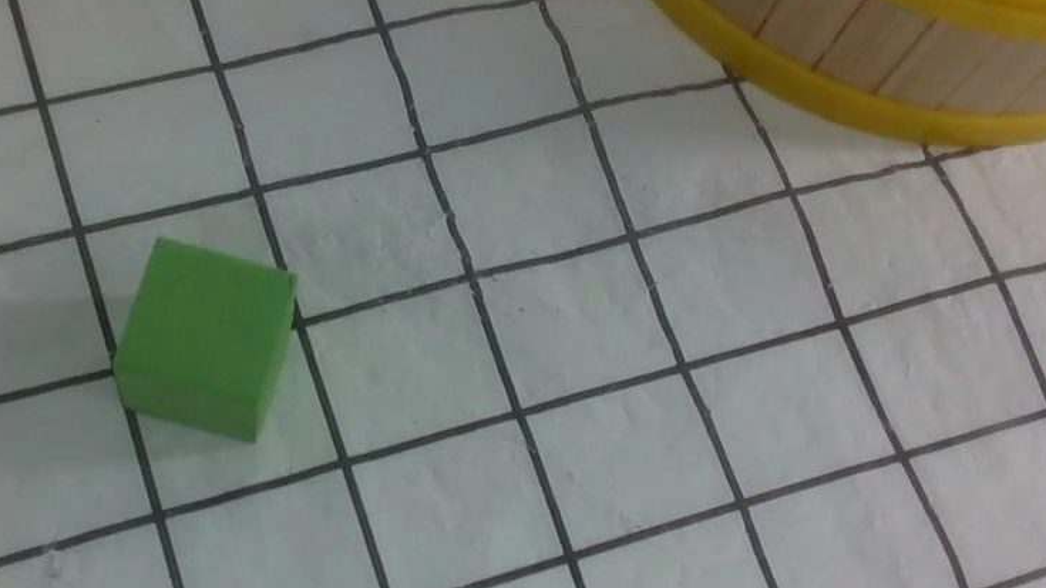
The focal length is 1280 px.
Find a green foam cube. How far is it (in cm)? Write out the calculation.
Pixel: (207, 338)
Opposite edges: (182, 424), (229, 255)
Size in the image = √((229 − 182)² + (424 − 255)²) = 175 px
Physical size ≈ 4.4 cm
Depth = focal length × physical size / size in the image = 1280 × 4.4 / 175 = 32.2 cm
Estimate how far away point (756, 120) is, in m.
0.382
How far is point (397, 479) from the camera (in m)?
0.331
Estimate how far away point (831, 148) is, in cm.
38.3
